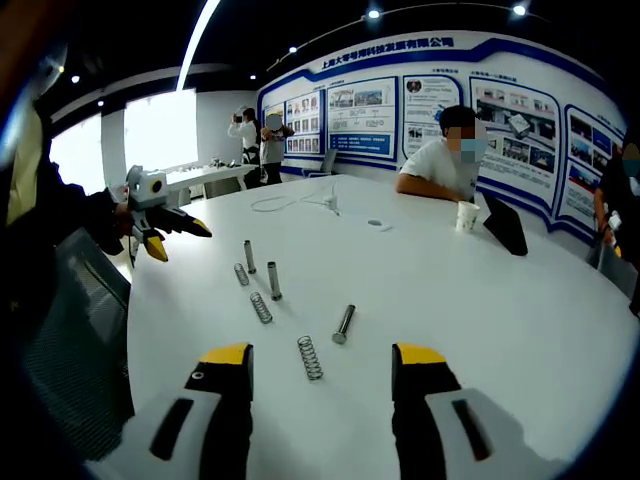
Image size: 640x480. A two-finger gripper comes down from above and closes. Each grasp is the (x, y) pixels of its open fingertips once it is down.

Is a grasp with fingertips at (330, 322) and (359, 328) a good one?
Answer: Yes

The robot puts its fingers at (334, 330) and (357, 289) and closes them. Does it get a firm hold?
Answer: No

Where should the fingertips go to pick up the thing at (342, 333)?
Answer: [[334, 319], [358, 327]]

